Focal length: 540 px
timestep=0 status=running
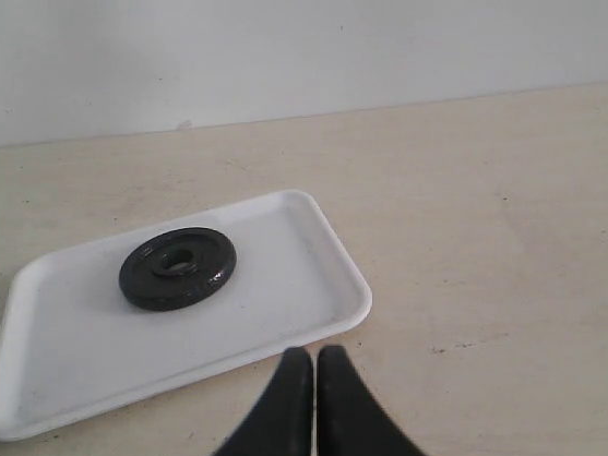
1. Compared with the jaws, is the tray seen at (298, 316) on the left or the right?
left
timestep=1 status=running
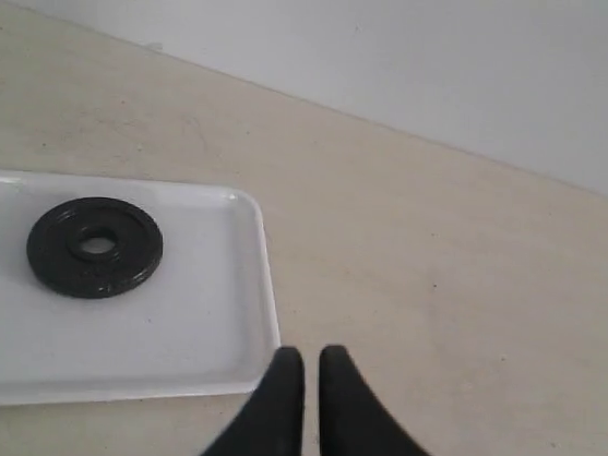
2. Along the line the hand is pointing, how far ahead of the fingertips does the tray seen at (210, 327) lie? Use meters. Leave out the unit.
0.242
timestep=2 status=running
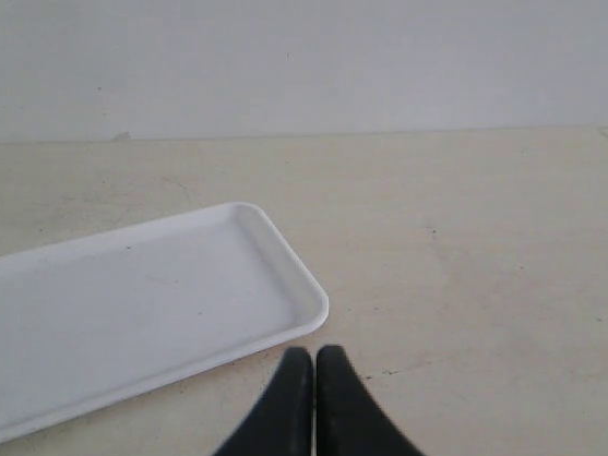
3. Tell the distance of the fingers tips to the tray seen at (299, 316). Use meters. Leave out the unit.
0.278
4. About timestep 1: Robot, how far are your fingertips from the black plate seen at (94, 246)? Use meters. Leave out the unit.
0.331
